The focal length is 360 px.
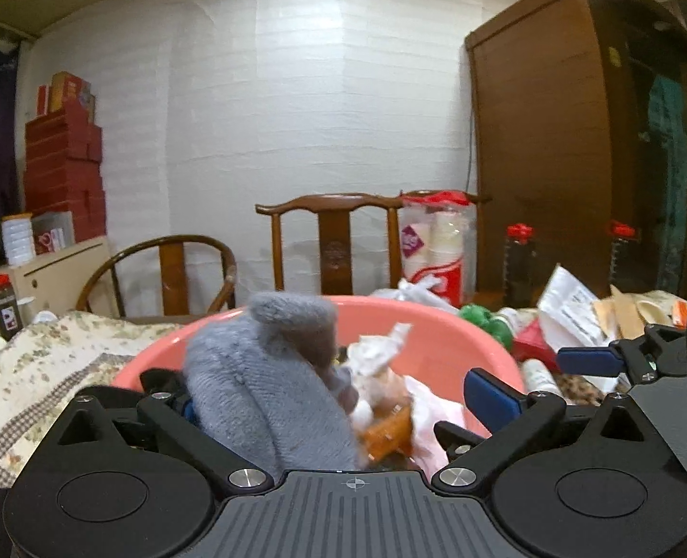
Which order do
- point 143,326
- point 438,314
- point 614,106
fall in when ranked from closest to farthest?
1. point 438,314
2. point 143,326
3. point 614,106

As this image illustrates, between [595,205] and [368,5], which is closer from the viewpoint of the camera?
[595,205]

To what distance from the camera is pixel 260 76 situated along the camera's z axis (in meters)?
1.341

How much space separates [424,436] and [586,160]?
3.649ft

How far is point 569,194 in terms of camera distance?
40.64 inches

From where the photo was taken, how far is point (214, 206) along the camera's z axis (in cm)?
147.8

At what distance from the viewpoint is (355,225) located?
5.136ft

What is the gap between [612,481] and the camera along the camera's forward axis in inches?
1.78

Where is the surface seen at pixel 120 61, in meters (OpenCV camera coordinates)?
(-1.088, -1.060, 1.241)

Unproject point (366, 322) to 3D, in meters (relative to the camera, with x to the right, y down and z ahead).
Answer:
(0.028, 0.054, 0.442)

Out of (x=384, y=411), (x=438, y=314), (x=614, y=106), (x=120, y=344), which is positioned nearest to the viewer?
(x=384, y=411)

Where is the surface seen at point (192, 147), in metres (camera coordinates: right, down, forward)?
(-0.671, -0.583, 1.410)

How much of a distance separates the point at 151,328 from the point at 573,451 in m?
0.767

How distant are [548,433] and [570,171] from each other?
1249mm

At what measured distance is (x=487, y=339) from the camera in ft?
1.067

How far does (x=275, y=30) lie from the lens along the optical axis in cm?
128.5

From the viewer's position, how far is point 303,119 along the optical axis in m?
1.410

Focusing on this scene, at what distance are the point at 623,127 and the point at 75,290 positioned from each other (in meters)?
1.983

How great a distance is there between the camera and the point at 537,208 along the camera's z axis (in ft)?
4.064

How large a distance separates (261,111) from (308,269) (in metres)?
0.727

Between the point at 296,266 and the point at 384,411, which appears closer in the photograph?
the point at 384,411

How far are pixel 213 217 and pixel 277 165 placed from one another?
362 millimetres
